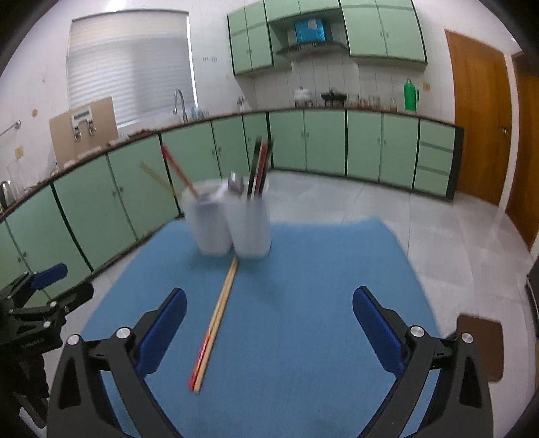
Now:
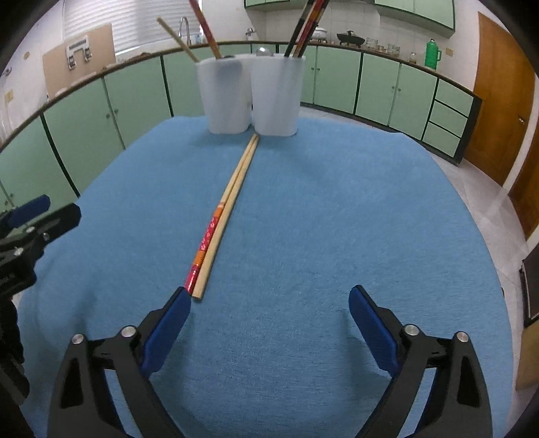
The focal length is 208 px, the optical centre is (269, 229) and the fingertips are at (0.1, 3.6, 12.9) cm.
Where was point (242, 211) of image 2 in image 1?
[223, 336]
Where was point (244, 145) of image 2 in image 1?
[225, 271]
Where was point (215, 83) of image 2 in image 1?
[198, 220]
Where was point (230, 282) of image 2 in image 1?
[221, 386]
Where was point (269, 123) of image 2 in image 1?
[245, 248]
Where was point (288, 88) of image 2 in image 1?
[254, 221]
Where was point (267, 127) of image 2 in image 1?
[244, 251]
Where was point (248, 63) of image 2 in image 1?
[221, 204]
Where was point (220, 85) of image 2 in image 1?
[202, 220]
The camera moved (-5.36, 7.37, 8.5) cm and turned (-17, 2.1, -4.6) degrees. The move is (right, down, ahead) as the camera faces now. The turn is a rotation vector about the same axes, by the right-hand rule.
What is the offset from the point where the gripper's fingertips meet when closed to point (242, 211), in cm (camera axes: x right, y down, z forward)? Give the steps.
In image 1: (223, 336)
Lens distortion: too large to triangulate
Depth by eye ~ 18.0 cm
Right of the camera = (x - centre x) * depth / focal length = (242 - 269) * 18.0 / 208 = -2.3 cm
Down from the camera = (y - centre y) * depth / focal length = (211 - 229) * 18.0 / 208 = -1.6 cm
From the fingertips = (right, down, depth) - fingertips = (-2.3, -1.6, 18.0) - (0.1, 3.6, 12.9) = (-2.4, -5.2, 5.1) cm
Between the fingers? no
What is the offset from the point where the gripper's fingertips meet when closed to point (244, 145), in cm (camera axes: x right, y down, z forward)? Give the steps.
In image 1: (225, 271)
Lens distortion: too large to triangulate
Depth by eye ~ 26.5 cm
Right of the camera ~ -3.5 cm
Down from the camera ~ -11.4 cm
From the fingertips = (right, down, depth) - fingertips = (-3.5, -11.4, 26.5) - (0.1, 3.6, 12.9) = (-3.6, -15.0, 13.6) cm
Between the fingers? no
